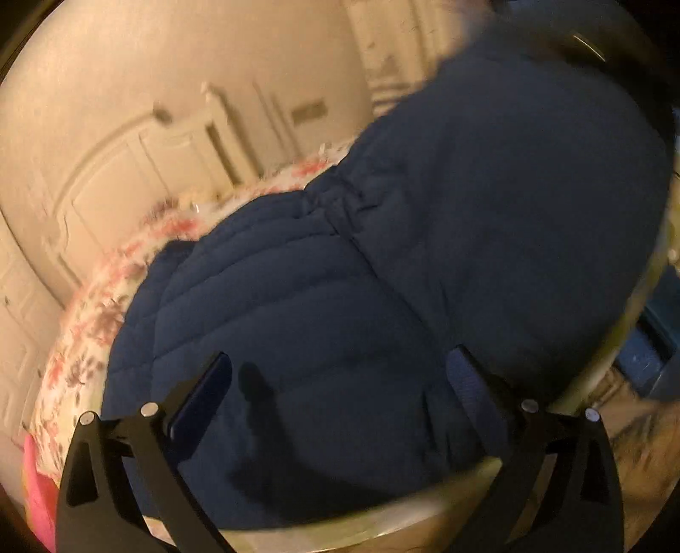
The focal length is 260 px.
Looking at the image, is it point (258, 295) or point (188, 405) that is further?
point (258, 295)

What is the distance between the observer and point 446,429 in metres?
0.091

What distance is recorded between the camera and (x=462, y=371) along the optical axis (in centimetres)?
9.2

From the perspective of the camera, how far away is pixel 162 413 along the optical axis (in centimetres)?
6.1

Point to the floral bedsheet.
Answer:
(85,340)

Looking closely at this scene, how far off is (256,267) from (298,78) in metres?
1.193

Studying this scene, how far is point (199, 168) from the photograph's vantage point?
1031mm

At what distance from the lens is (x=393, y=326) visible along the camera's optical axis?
0.130 m

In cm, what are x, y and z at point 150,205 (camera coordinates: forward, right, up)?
(104.8, -95.6, 38.5)

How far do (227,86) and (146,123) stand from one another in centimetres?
41.7

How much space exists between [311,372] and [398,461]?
5.9 cm

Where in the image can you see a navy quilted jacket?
[382,255]

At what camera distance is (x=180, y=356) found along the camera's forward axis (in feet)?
0.460

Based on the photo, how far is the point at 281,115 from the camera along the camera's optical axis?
1025 mm

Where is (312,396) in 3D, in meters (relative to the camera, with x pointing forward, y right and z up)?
(0.113, -0.012, -0.053)

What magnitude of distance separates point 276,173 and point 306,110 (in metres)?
0.754

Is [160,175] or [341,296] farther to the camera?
[160,175]

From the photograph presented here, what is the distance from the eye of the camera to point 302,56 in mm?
862

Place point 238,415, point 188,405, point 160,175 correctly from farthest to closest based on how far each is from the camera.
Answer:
point 160,175 → point 238,415 → point 188,405
